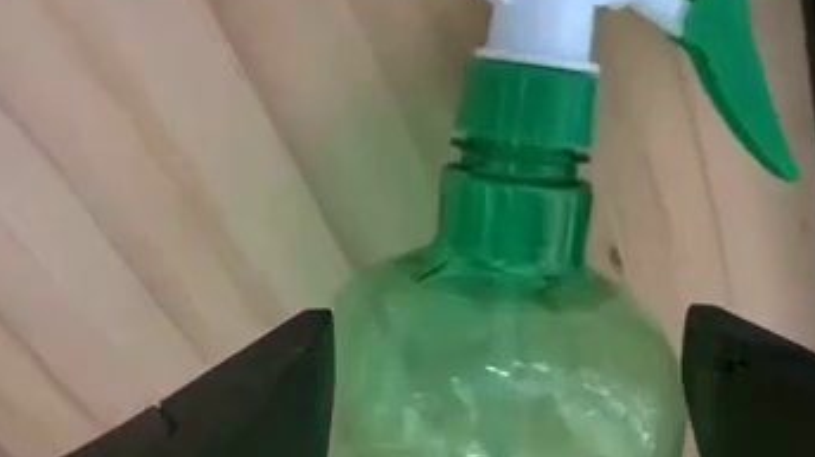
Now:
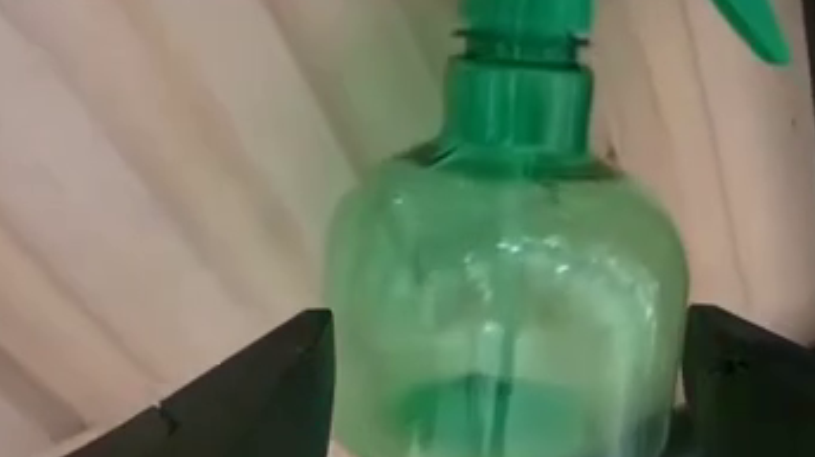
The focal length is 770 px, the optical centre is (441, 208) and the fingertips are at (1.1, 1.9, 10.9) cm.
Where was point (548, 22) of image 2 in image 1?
[546, 138]
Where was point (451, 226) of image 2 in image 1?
[440, 342]
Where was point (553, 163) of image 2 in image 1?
[547, 282]
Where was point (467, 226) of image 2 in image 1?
[457, 344]
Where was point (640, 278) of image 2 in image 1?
[636, 404]
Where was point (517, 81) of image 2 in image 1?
[513, 197]
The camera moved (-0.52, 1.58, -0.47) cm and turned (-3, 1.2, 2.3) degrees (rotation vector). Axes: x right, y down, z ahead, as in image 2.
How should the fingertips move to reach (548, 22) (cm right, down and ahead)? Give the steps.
In image 1: (546, 138)
Lens distortion: small
With the camera's turn undone = (546, 138) rotated by (3, -1.2, -2.3) degrees = (527, 94)
Shift in y = 94 - 22 = 72 px
Pixels from centre = 94 - 208 = -114 px
Depth = (focal length * move down - pixels from centre * move ahead) / shift = (770 * 1.58 - (-114) * (-0.47)) / 72 = (1216.6 - 53.58) / 72 = 1163.02 / 72 = 16.2 cm
Right of the camera = (x - centre x) * depth / focal length = (548 - 441) * 16.2 / 770 = 2.3 cm
Down from the camera = (y - centre y) * depth / focal length = (22 - 208) * 16.2 / 770 = -3.9 cm
From the fingertips = (right, down, depth) - fingertips = (2.3, -3.9, 16.2) - (1.1, 1.9, 10.9) = (1.2, -5.8, 5.3) cm
If I closed now, would that point be between the fingertips? no
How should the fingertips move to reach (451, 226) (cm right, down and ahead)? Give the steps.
In image 1: (440, 342)
Lens distortion: small
With the camera's turn undone = (440, 342) rotated by (3, -1.2, -2.3) degrees = (428, 301)
Shift in y = 301 - 226 = 75 px
Pixels from centre = 301 - 208 = 93 px
Depth = (focal length * move down - pixels from centre * move ahead) / shift = (770 * 1.58 - 93 * (-0.47)) / 75 = (1216.6 - (-43.71)) / 75 = 1260.31 / 75 = 16.8 cm
Right of the camera = (x - centre x) * depth / focal length = (451 - 441) * 16.8 / 770 = 0.2 cm
Down from the camera = (y - centre y) * depth / focal length = (226 - 208) * 16.8 / 770 = 0.4 cm
From the fingertips = (right, down, depth) - fingertips = (0.2, 0.4, 16.8) - (1.1, 1.9, 10.9) = (-0.9, -1.5, 5.9) cm
If I closed now, would that point be between the fingertips? no
